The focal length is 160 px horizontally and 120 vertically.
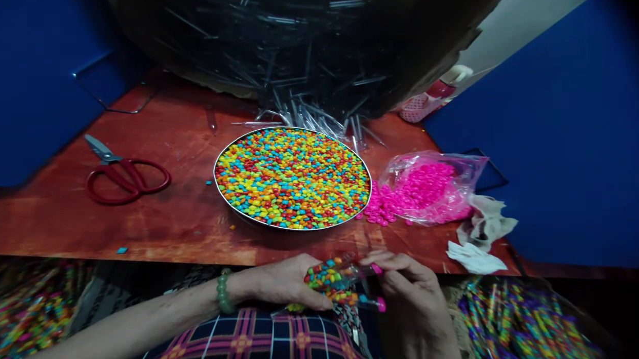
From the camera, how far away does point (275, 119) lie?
0.426m

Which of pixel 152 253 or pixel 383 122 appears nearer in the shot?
pixel 152 253

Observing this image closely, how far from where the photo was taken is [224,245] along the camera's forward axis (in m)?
0.233

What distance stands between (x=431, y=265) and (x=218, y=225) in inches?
16.18

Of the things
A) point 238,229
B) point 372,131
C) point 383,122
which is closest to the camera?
point 238,229

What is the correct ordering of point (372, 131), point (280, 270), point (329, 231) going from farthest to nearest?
point (372, 131) → point (329, 231) → point (280, 270)

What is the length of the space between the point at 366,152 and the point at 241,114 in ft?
1.156

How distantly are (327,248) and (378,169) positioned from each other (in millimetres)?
292

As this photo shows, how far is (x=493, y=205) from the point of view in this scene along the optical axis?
0.386m

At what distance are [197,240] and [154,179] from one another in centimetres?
15.8

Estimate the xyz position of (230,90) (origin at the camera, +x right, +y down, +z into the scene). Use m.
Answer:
(-0.235, -0.311, 0.415)

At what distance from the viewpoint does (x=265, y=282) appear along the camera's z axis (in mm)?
168

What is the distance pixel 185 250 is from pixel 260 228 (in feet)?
0.351

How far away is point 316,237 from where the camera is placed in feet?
0.922

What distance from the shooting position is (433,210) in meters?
0.381

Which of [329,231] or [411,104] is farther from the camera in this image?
[411,104]

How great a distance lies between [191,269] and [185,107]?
1.588 ft

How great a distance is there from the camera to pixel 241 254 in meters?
0.233

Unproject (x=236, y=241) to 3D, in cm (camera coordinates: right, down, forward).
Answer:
(-13.0, 13.1, 24.0)

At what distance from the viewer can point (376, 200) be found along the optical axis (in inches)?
14.07

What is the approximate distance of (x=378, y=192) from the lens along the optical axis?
14.76 inches

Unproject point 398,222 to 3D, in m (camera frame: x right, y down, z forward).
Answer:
(0.169, 0.124, 0.356)

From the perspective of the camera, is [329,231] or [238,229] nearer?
[238,229]
